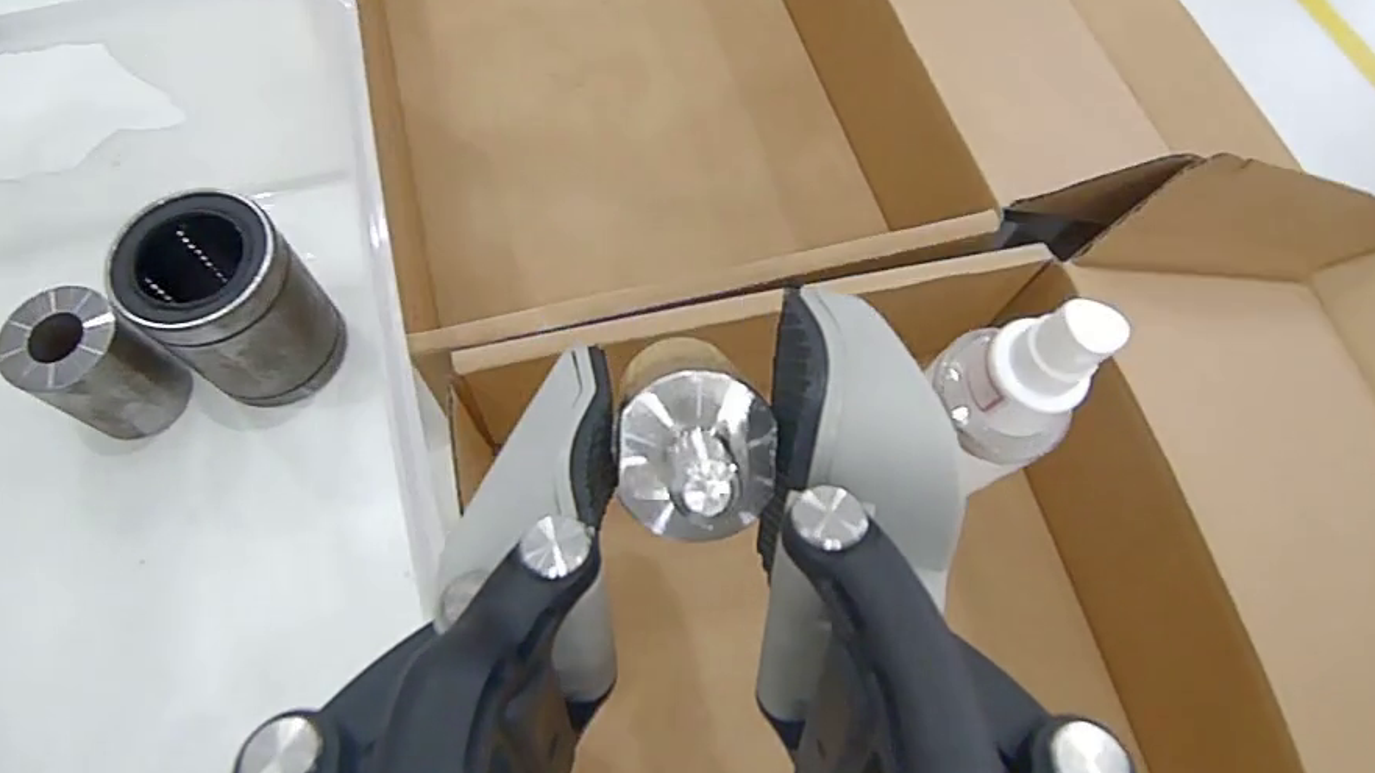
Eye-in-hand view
Q1. narrower than 91 mm, the linear bearing?
[A] Yes
[B] No
A1. [A]

Q2. Looking at this photo, what's the depth of the smaller steel sleeve?
[A] 231 mm
[B] 389 mm
A2. [A]

